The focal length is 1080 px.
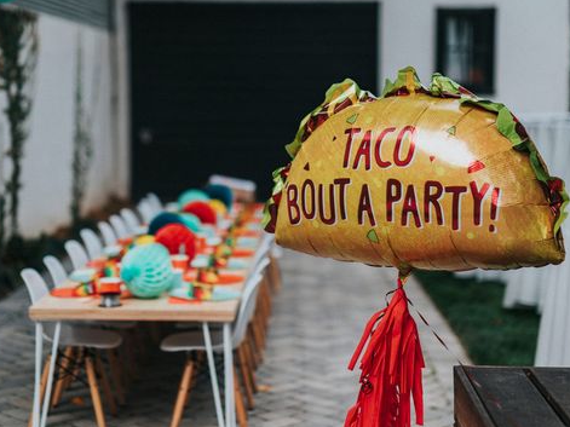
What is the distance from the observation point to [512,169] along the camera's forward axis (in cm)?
340

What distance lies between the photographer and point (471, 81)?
14.4 meters

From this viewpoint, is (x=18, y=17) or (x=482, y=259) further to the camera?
(x=18, y=17)

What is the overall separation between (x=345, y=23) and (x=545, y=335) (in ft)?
29.7

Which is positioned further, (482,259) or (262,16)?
(262,16)

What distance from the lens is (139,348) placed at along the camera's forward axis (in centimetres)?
733

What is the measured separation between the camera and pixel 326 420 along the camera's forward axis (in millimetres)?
5938

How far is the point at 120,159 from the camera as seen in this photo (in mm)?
14446

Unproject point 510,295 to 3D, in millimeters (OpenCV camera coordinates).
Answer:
(1784, 653, 8686)

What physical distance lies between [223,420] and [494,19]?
980cm

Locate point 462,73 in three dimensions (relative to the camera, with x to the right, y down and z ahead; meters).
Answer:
(2.34, -1.85, 14.45)

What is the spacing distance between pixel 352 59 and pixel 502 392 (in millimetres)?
11328

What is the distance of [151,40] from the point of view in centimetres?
1435

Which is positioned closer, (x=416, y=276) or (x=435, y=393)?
(x=435, y=393)

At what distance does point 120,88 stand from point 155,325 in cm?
698

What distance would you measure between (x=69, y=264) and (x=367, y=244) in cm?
760

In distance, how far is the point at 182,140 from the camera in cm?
1443

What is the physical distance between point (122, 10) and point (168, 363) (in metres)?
8.18

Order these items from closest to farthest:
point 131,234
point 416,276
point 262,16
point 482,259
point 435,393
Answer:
point 482,259 → point 435,393 → point 131,234 → point 416,276 → point 262,16

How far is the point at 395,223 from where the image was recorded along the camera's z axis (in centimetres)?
351

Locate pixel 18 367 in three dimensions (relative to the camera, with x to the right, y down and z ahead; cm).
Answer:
(-171, 99, 689)

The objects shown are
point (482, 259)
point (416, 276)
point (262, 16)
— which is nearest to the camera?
point (482, 259)

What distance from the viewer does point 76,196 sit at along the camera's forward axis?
12.4 meters
